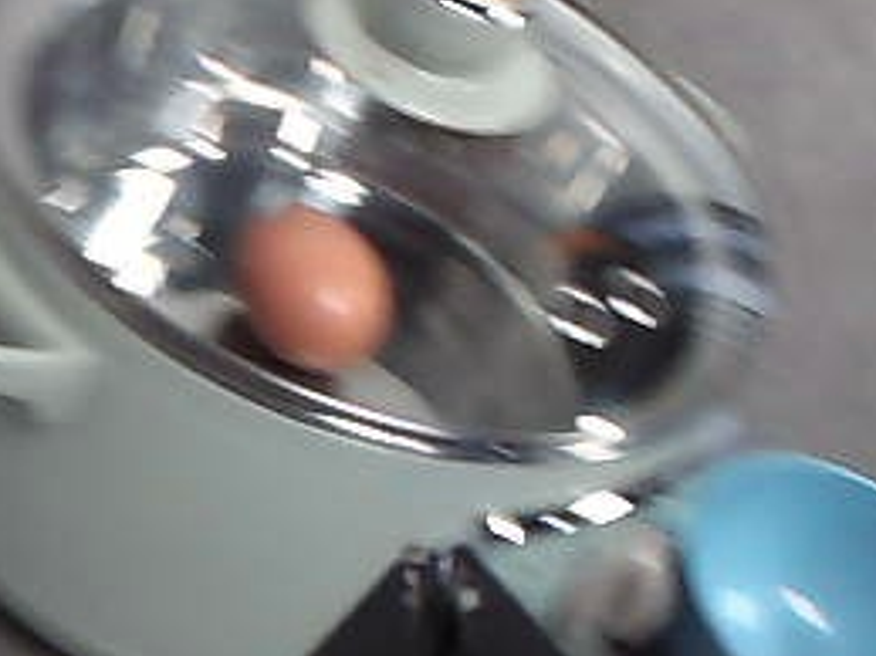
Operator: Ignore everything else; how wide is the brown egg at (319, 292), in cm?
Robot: About 4.4 centimetres.
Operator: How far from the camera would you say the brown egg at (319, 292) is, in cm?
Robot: 45.2 centimetres, roughly.
